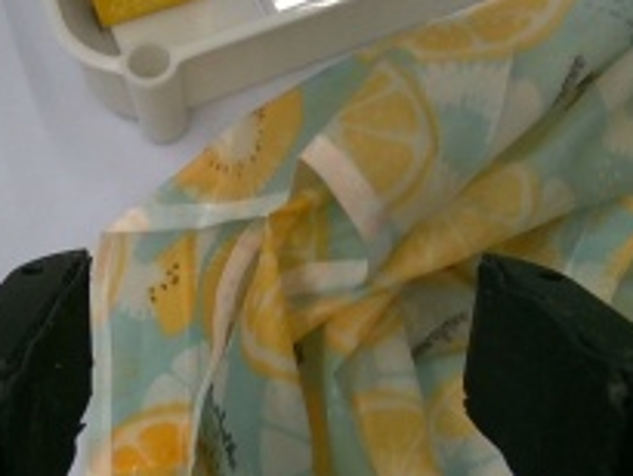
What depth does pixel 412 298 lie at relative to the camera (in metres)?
0.20

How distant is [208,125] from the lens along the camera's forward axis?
225 mm

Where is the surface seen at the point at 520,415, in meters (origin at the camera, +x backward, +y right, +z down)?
(-0.089, 0.025, 0.023)

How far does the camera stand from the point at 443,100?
0.515 ft

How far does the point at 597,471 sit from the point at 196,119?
0.18 metres

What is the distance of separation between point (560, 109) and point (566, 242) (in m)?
0.04

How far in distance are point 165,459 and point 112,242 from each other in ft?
0.20

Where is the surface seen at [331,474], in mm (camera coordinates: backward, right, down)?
(-146, 3, 51)

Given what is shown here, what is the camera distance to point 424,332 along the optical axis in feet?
0.64

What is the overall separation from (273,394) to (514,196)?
0.08m

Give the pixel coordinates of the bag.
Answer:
(424, 279)

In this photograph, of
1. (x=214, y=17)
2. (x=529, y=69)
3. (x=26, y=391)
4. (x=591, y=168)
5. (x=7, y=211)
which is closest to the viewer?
(x=26, y=391)

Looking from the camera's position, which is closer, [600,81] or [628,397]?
[628,397]

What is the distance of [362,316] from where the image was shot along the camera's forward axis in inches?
6.33

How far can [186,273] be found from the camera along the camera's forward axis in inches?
7.72

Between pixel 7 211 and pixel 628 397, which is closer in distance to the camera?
pixel 628 397

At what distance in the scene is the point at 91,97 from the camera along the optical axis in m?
0.23

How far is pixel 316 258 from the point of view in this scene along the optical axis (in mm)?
168
